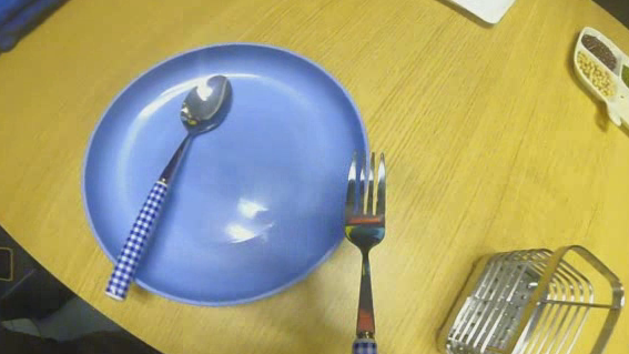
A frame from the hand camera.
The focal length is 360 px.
depth of the fork near 365,240
I need it in cm. 18.4 centimeters
Identify the one closer to the camera: pixel 183,349 or the light wooden tabletop near 427,107. pixel 183,349
Which of these is closer to the viewer: pixel 345,104 or pixel 146,219? pixel 146,219
For this image, determine the depth of pixel 234,196. I need it in cm. 25.8 centimeters
So how far away from us is pixel 430,175 in this picture in cm? 28.3 centimeters
